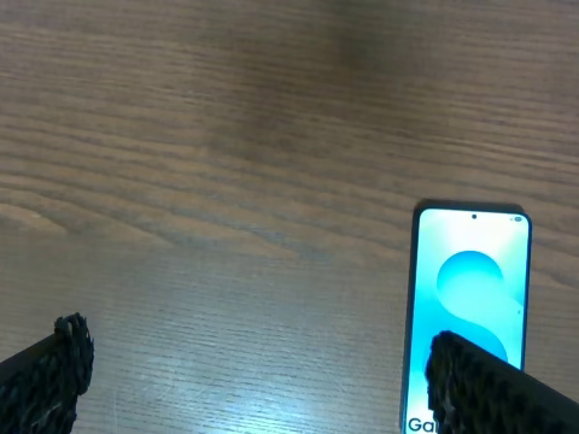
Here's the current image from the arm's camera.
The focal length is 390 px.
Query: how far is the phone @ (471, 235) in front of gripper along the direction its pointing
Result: About 15.6 cm.
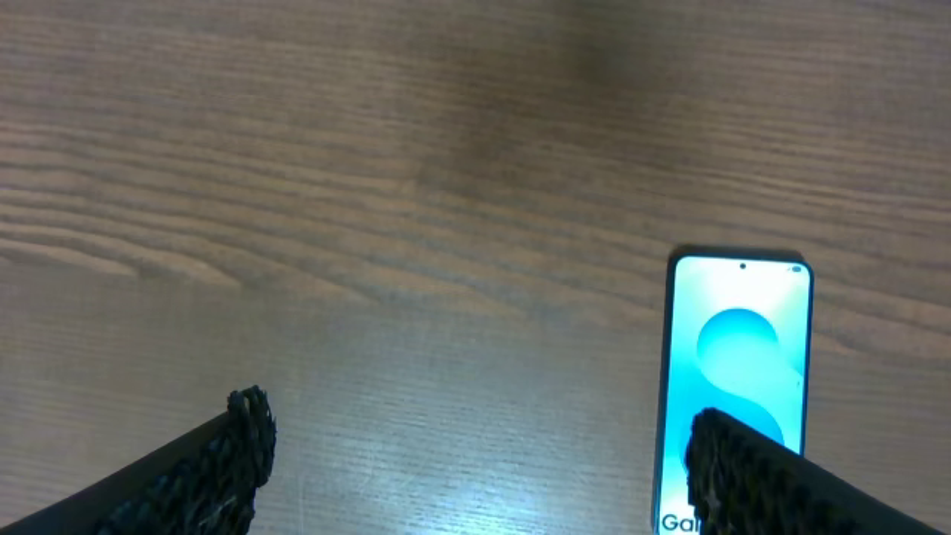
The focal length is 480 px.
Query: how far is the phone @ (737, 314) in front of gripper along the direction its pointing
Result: About 15.0 cm.
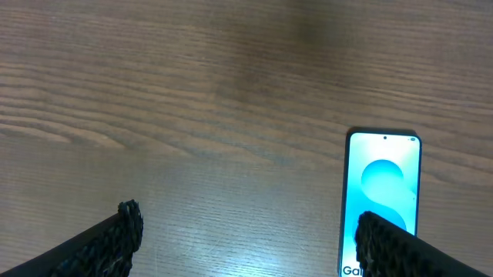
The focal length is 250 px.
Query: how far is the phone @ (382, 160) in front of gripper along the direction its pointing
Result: About 15.1 cm.
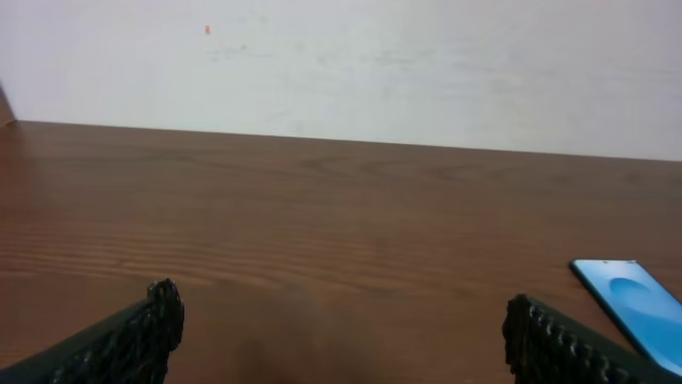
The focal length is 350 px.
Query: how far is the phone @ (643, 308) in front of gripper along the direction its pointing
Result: About 16.5 cm.
